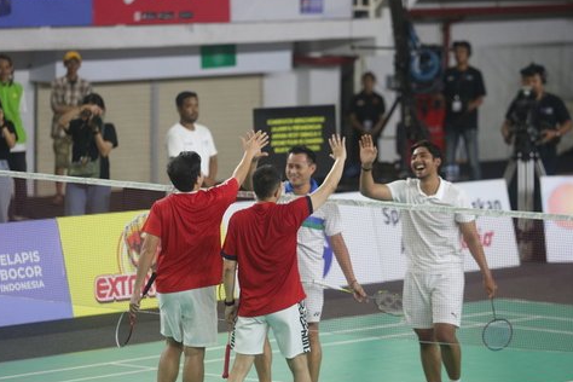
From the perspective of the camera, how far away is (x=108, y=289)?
703 inches

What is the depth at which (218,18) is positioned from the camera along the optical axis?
28409mm

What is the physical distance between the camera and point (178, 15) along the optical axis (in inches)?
1100

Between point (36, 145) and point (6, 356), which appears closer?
point (6, 356)

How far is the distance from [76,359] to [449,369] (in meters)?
4.51

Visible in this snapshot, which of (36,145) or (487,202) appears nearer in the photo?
(487,202)

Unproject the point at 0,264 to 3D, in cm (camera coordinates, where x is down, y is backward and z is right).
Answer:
(76, -1715, -299)

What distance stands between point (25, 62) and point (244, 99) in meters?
4.83

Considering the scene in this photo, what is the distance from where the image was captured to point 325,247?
63.6 feet

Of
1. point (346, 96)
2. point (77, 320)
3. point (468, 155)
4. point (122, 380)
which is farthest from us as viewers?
point (346, 96)

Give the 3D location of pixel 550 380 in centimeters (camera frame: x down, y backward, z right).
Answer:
(175, -1512, 245)

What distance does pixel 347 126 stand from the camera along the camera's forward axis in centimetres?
3099

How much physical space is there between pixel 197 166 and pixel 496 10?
2329cm

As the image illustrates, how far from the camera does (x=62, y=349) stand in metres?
16.7

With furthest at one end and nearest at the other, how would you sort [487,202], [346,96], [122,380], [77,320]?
[346,96]
[487,202]
[77,320]
[122,380]

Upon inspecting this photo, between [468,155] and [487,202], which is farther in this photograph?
[468,155]

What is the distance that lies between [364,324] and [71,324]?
10.8 ft

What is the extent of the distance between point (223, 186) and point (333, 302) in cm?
713

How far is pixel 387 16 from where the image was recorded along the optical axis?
30.7 metres

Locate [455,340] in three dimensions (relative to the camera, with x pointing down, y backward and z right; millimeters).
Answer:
(1197, -13102, 1351)

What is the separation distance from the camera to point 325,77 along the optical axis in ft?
101

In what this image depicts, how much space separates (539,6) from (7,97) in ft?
55.3

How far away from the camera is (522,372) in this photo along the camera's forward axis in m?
15.5
